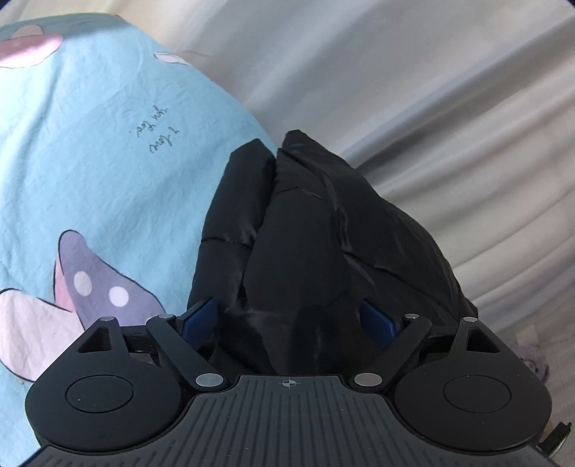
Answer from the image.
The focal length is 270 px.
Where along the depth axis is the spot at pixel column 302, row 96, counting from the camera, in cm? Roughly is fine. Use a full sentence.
In camera coordinates, the spot at pixel column 302, row 96 has a depth of 46 cm.
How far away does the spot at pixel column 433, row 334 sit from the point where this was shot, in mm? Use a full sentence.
The range from the camera to the spot at pixel column 433, row 334 is 84 mm.
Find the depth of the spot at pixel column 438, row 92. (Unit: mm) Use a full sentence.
The spot at pixel column 438, row 92 is at a depth of 383 mm.
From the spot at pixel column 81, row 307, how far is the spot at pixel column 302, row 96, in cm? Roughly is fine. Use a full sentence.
Taking depth into account, the spot at pixel column 81, row 307 and the spot at pixel column 302, row 96 are 48 cm apart.
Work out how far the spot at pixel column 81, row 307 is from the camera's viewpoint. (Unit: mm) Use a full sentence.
The estimated depth of the spot at pixel column 81, row 307 from the camera is 144 mm.
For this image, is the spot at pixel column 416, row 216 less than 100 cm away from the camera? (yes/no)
Yes
